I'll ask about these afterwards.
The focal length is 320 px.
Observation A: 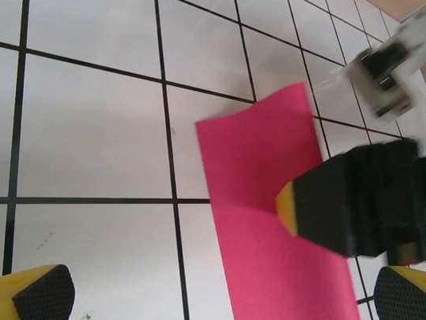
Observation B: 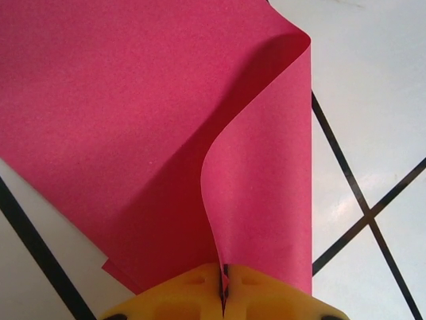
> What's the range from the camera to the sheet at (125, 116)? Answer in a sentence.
I'd estimate 8.8 cm.
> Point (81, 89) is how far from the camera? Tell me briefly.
8.4 cm from the camera.
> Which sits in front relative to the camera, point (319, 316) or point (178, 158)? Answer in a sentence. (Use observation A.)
I'd say point (319, 316).
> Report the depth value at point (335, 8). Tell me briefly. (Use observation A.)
About 50.7 cm from the camera.
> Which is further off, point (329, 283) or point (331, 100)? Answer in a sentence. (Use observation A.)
That would be point (331, 100).
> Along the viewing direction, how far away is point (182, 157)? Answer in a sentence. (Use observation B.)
The depth is 9.3 cm.
